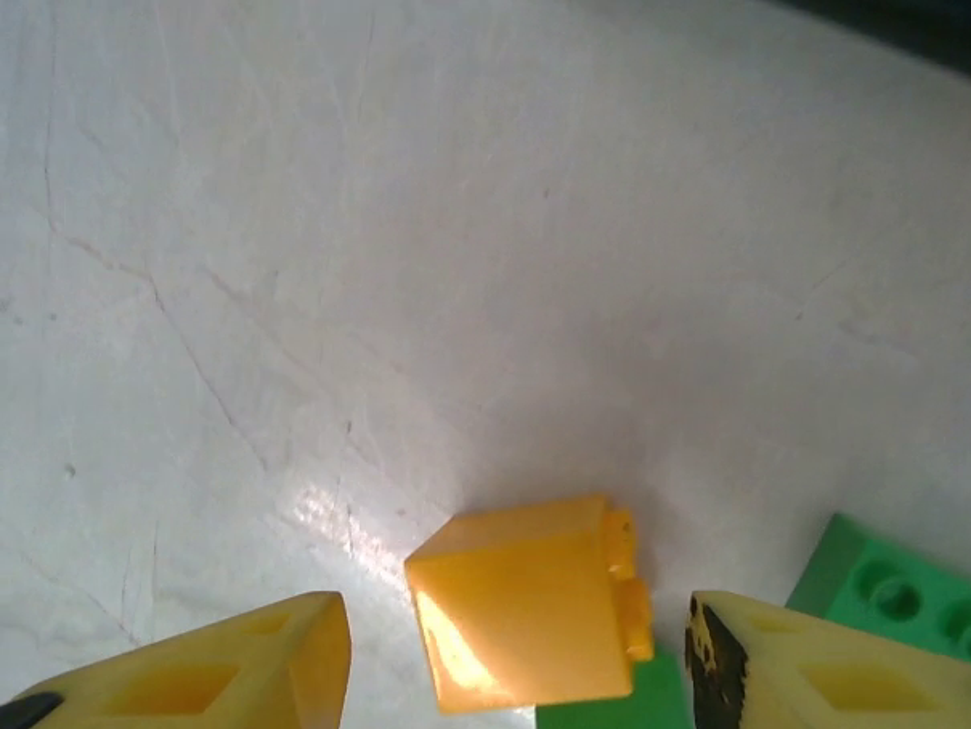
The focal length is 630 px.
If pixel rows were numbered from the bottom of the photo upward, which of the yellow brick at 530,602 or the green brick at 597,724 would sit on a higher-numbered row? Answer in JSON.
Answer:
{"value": "the yellow brick"}
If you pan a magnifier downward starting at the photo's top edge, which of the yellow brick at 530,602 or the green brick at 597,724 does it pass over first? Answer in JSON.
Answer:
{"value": "the yellow brick"}
